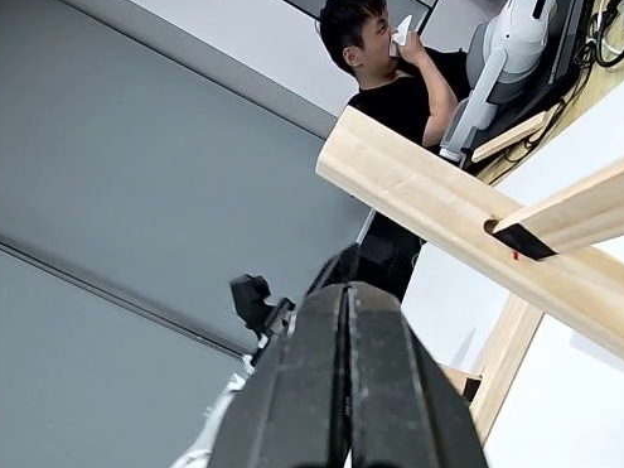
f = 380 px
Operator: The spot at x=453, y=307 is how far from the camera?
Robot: 50.7 cm
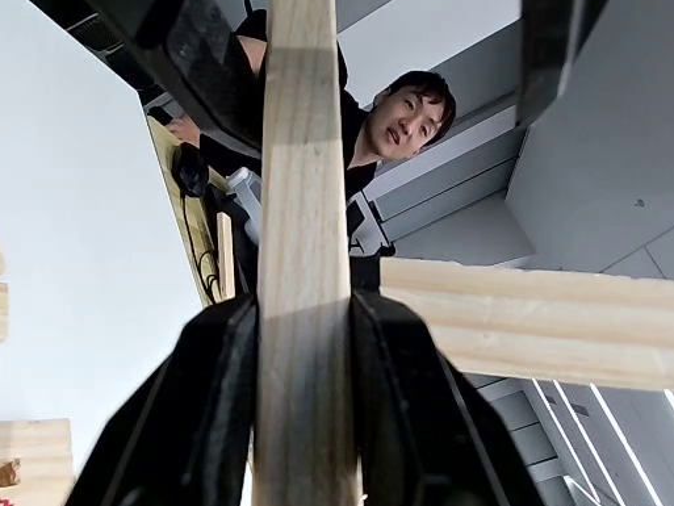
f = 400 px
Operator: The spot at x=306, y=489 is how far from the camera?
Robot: 7.2 cm
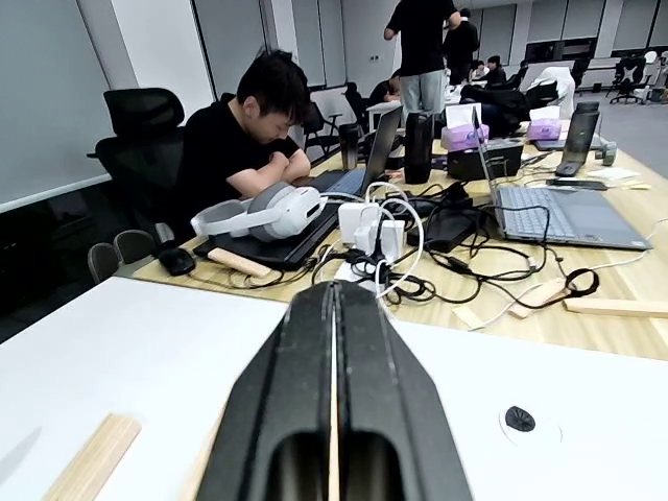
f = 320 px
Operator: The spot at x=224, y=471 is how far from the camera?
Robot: 5.2 cm
